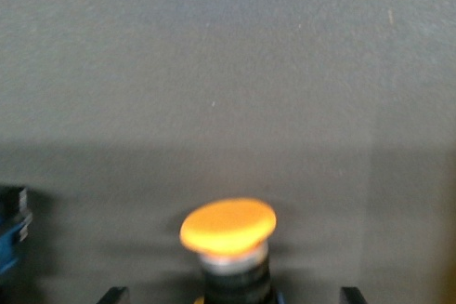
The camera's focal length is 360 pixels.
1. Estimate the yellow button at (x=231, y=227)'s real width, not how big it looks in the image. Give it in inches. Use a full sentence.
From the image, the width of the yellow button at (x=231, y=227) is estimated at 1.5 in.
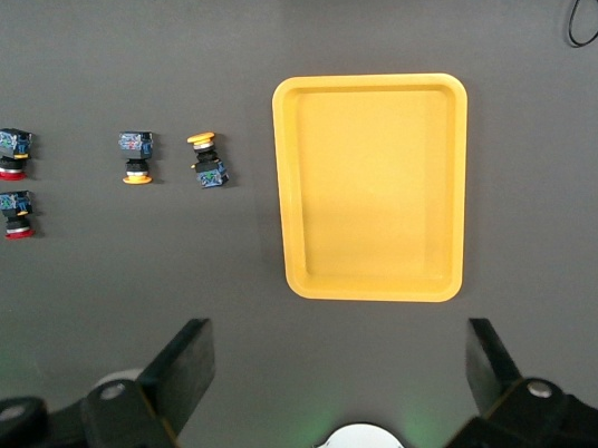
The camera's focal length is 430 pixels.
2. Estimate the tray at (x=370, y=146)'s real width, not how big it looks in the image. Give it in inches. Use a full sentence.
From the image, the width of the tray at (x=370, y=146) is estimated at 10.4 in.
